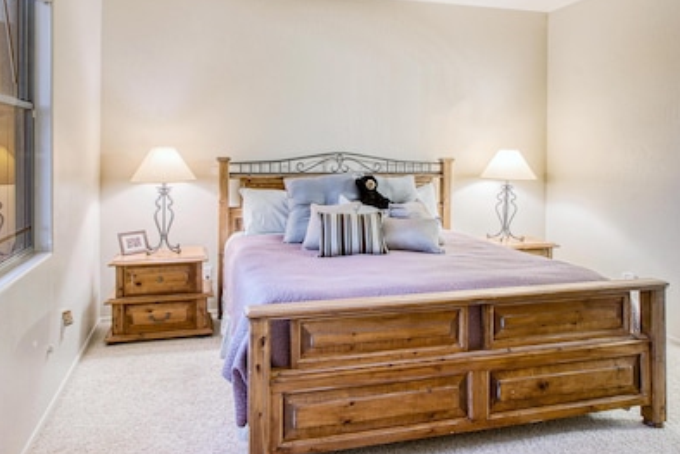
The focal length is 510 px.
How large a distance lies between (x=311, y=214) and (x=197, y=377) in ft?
3.98

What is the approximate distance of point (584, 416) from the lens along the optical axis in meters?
2.73

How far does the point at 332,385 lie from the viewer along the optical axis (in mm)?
2174

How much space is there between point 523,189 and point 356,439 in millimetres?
3541

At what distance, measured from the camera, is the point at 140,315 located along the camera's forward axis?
3706 mm

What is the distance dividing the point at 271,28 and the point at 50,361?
297cm

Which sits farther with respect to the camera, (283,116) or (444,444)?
(283,116)

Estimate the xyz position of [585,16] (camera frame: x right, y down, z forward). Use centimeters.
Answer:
(219, -188, 444)

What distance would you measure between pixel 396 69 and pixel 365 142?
2.38 feet

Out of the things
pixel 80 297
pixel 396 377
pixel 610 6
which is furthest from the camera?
pixel 610 6

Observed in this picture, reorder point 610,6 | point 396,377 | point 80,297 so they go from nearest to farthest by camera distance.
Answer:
point 396,377, point 80,297, point 610,6

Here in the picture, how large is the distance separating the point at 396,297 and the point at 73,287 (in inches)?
83.4

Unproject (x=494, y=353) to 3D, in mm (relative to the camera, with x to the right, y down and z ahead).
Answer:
(693, 557, 2368)

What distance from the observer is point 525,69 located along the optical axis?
4889mm

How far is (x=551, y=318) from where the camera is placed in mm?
2477

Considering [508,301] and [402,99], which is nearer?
[508,301]

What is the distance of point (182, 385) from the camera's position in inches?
120

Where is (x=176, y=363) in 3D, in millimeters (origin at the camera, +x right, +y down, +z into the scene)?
(-1052, 866, 3378)

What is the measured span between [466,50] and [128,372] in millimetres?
3856

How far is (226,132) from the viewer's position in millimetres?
4236

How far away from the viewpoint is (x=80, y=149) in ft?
10.9

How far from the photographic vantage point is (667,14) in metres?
3.66

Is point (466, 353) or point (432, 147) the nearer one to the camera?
point (466, 353)
